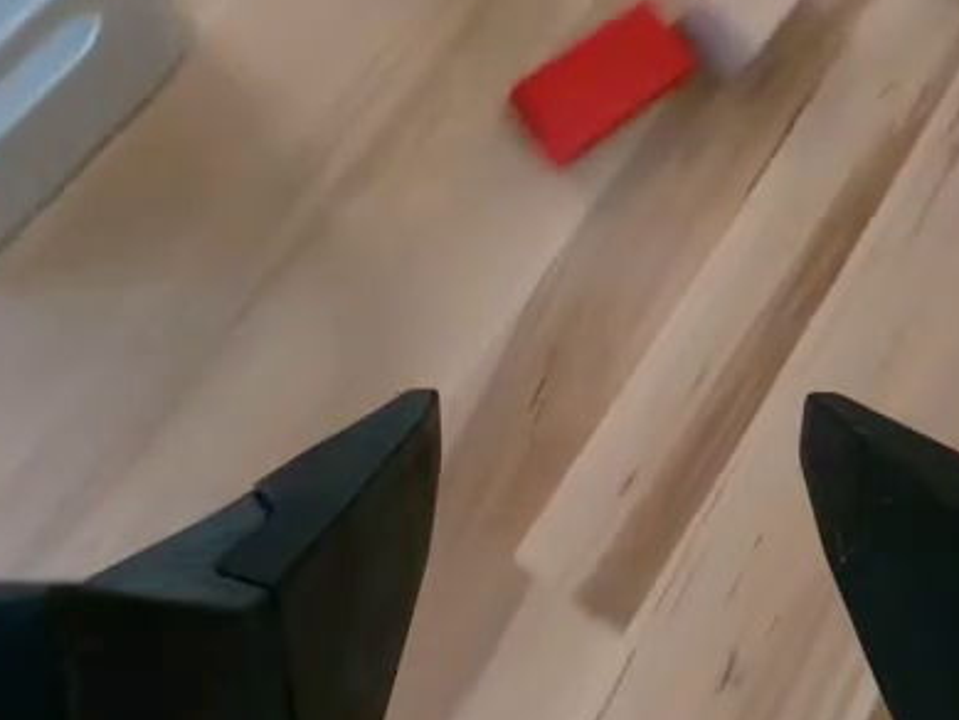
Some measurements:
(1) I need the wood block at (745, 1) at the red block at (597, 85). Do I move it left or right in the picture?
Solution: left
(2) moving the gripper 40 cm forward: do the fingertips end up past the red block at (597, 85)? Write 1 for yes and 0 for no.
Solution: 1
